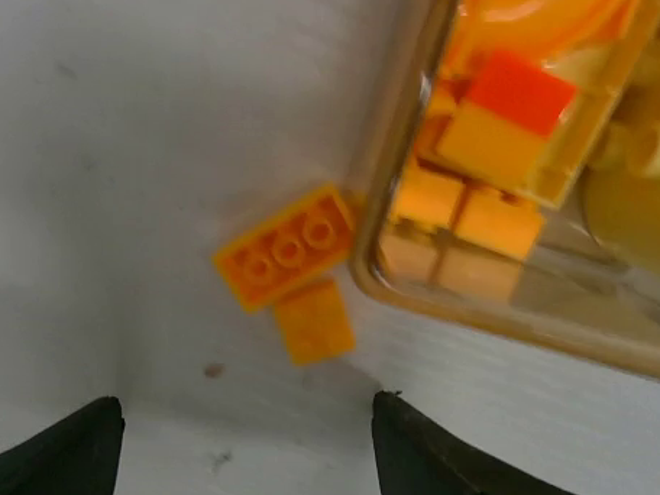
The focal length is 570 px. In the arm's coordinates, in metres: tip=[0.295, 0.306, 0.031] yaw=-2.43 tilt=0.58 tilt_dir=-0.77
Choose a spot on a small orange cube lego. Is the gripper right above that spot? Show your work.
Small orange cube lego: at (313, 322)
Spot straight below the gripper: (247, 399)
Gap right in the picture ~ 0.017 m
Gap up in the picture ~ 0.025 m
Picture right, in the arm's axes = (cos(yaw), sin(yaw)) = (cos(-2.43), sin(-2.43)) = (-0.757, -0.653)
Picture up, in the arm's axes = (-sin(yaw), cos(yaw)) = (0.653, -0.757)
Move = gap right * picture right + gap up * picture up = 0.017 * (-0.757, -0.653) + 0.025 * (0.653, -0.757) = (0.003, -0.030) m
New position = tip + move = (0.295, 0.306) + (0.003, -0.030) = (0.298, 0.276) m
Length of the move = sqrt(0.003**2 + (-0.030)**2) = 0.030 m
Lined up (within 0.02 m)? 0.030 >= 0.02, so no
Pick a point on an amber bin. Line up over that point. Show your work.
Amber bin: at (576, 277)
Spot straight below the gripper: (247, 399)
Gap right in the picture ~ 0.080 m
Gap up in the picture ~ 0.034 m
Picture right, in the arm's axes = (cos(yaw), sin(yaw)) = (cos(-2.43), sin(-2.43)) = (-0.757, -0.653)
Picture up, in the arm's axes = (-sin(yaw), cos(yaw)) = (0.653, -0.757)
Move = gap right * picture right + gap up * picture up = 0.080 * (-0.757, -0.653) + 0.034 * (0.653, -0.757) = (-0.038, -0.078) m
New position = tip + move = (0.295, 0.306) + (-0.038, -0.078) = (0.257, 0.228) m
Length of the move = sqrt((-0.038)**2 + (-0.078)**2) = 0.087 m
Lined up already (within 0.02 m)? 0.087 >= 0.02, so no
